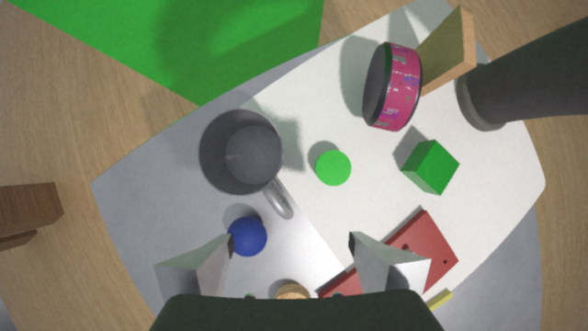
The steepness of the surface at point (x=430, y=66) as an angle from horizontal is 90 deg.
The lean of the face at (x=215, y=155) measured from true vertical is 4 deg.
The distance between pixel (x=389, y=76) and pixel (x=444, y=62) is 66mm.
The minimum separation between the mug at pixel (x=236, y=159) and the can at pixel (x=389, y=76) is 81mm.
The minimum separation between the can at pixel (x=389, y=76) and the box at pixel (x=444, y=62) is 24mm.
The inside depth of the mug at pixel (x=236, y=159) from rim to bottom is 65mm.
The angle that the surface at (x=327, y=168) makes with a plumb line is 90 deg.
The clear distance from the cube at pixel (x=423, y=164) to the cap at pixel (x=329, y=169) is 61mm.
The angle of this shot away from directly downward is 2 deg.
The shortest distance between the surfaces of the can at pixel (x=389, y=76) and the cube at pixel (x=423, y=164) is 36mm.
